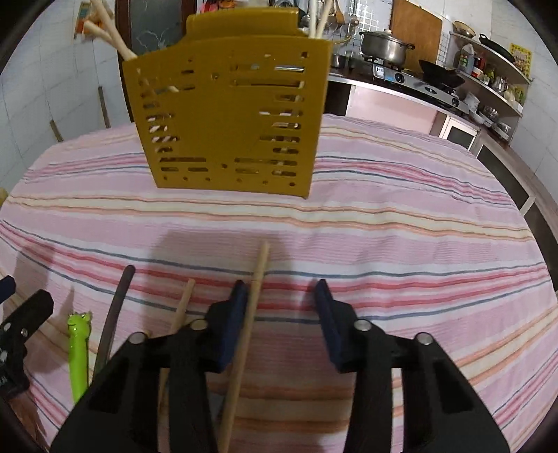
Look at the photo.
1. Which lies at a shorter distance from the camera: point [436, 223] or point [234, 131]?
Point [234, 131].
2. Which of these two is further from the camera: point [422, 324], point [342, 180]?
Point [342, 180].
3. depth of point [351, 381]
9.0 centimetres.
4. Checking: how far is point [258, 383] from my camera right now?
9.0 centimetres.
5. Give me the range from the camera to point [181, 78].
10.9 centimetres.
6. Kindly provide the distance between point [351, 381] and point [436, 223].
16.1 centimetres.
